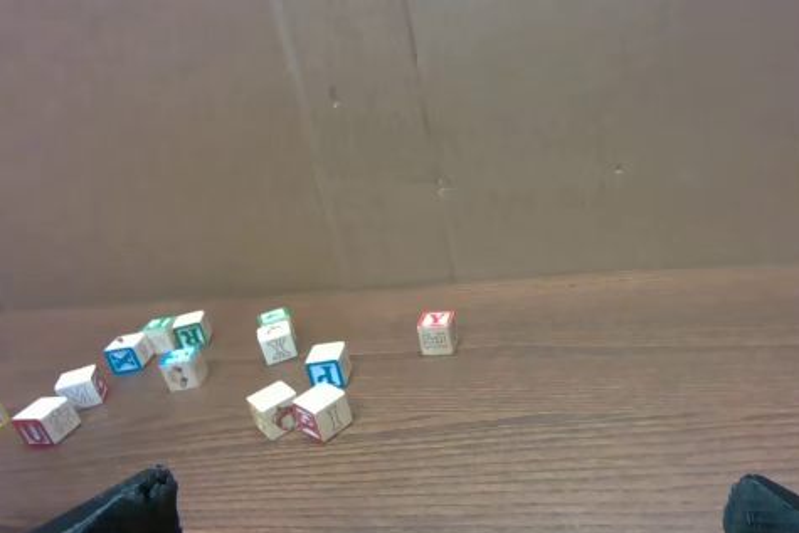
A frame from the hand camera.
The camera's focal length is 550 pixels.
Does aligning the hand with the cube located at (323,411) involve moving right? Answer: no
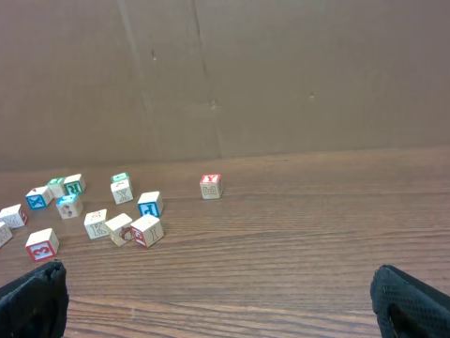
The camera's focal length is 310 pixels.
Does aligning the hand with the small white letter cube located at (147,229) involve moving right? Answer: no
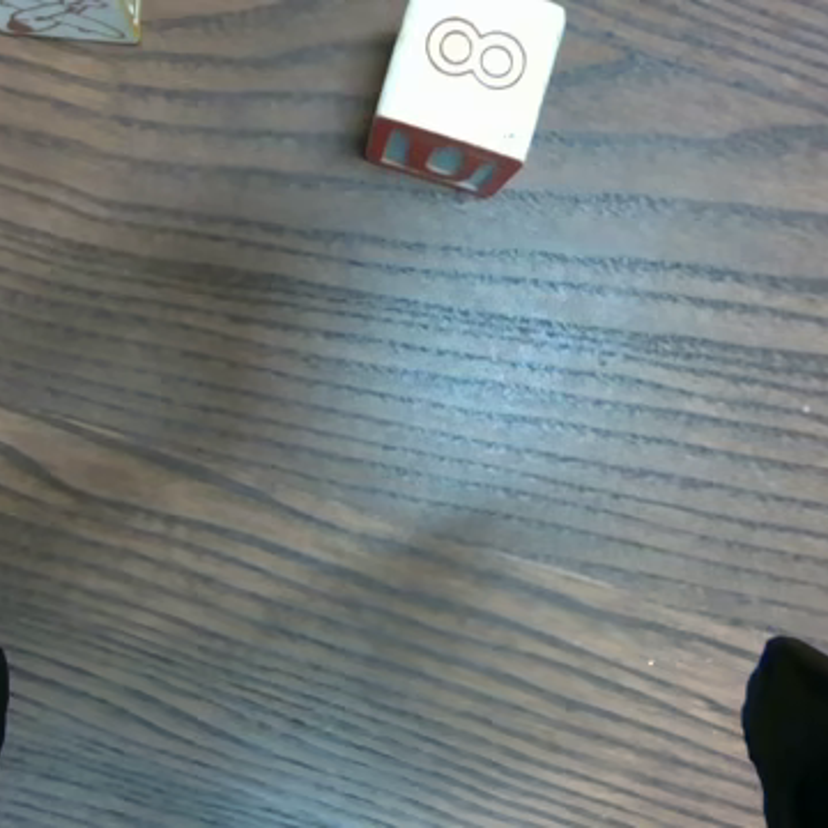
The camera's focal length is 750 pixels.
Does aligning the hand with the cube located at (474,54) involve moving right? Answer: yes
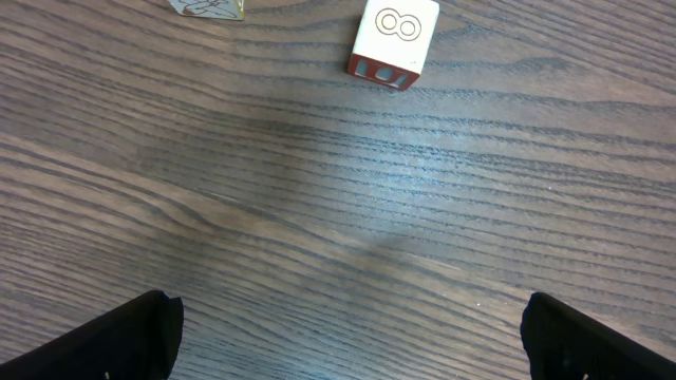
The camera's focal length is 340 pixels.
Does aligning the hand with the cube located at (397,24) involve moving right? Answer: yes
